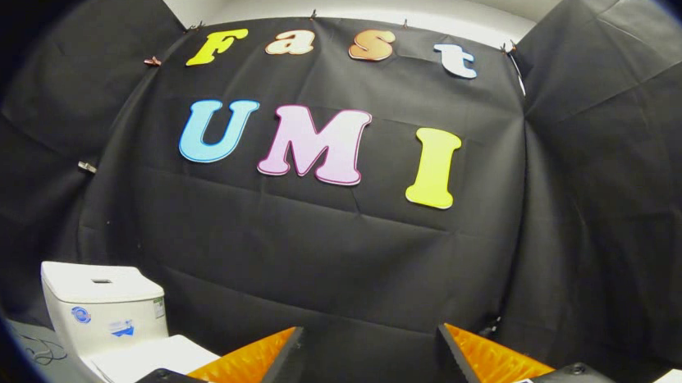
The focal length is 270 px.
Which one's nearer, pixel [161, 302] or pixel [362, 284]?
pixel [161, 302]
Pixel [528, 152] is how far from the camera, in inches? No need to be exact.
around 31 in
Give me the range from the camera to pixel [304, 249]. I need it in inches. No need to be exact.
around 30 in
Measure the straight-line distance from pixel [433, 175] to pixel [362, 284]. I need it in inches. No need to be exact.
around 17 in
